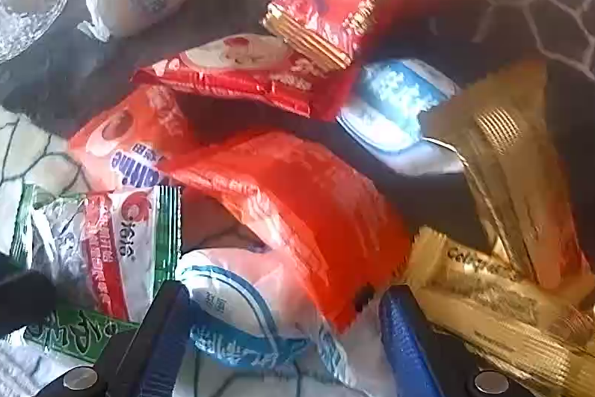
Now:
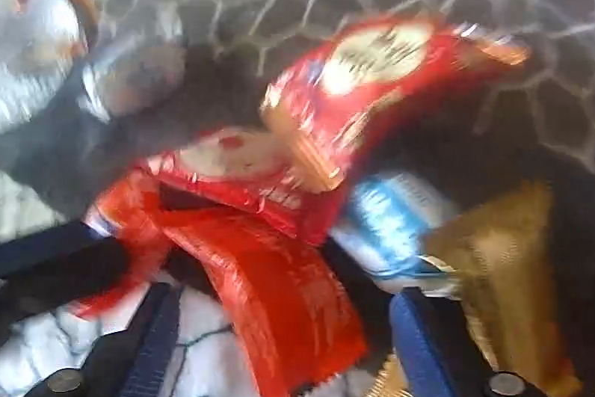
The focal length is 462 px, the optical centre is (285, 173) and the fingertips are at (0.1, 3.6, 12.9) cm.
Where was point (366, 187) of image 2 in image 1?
[375, 69]
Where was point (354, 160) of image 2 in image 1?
[362, 44]
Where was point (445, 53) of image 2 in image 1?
out of view
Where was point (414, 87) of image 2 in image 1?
out of view
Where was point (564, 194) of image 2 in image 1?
[564, 94]
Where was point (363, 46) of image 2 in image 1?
out of view
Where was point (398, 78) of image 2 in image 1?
out of view
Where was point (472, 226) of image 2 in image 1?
[478, 100]
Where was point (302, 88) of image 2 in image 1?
out of view
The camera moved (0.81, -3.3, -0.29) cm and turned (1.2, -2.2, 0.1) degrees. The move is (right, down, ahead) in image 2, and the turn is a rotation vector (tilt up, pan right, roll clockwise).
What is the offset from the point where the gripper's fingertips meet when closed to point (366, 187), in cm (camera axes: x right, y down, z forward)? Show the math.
In image 1: (375, 69)
Lens distortion: small
Corrected for the turn = (375, 69) rotated by (-1.2, 2.2, -0.1) degrees = (393, 78)
Disparity in y = 78 - 187 = -109 px
Pixels from centre = 78 - 173 = -95 px
Depth = (focal length * move down - pixels from centre * move ahead) / disparity = (462 * (-3.3) - (-95) * (-0.29)) / (-109) = (-1524.6 - 27.55) / (-109) = -1552.15 / (-109) = 14.2 cm
Right of the camera = (x - centre x) * depth / focal length = (366 - 285) * 14.2 / 462 = 2.5 cm
Down from the camera = (y - centre y) * depth / focal length = (187 - 173) * 14.2 / 462 = 0.4 cm
Offset = (right, down, depth) - fingertips = (2.5, 0.4, 14.2) - (0.1, 3.6, 12.9) = (2.4, -3.2, 1.3) cm
Would the fingertips close on that exact spot? no
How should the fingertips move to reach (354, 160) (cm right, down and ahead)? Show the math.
In image 1: (362, 44)
Lens distortion: small
Corrected for the turn = (362, 44) rotated by (-1.2, 2.2, -0.1) degrees = (380, 53)
Disparity in y = 53 - 160 = -107 px
Pixels from centre = 53 - 173 = -120 px
Depth = (focal length * move down - pixels from centre * move ahead) / disparity = (462 * (-3.3) - (-120) * (-0.29)) / (-107) = (-1524.6 - 34.8) / (-107) = -1559.4 / (-107) = 14.6 cm
Right of the camera = (x - centre x) * depth / focal length = (354 - 285) * 14.6 / 462 = 2.2 cm
Down from the camera = (y - centre y) * depth / focal length = (160 - 173) * 14.6 / 462 = -0.4 cm
Offset = (right, down, depth) - fingertips = (2.2, -0.4, 14.6) - (0.1, 3.6, 12.9) = (2.1, -4.0, 1.7) cm
Would the fingertips close on that exact spot? no
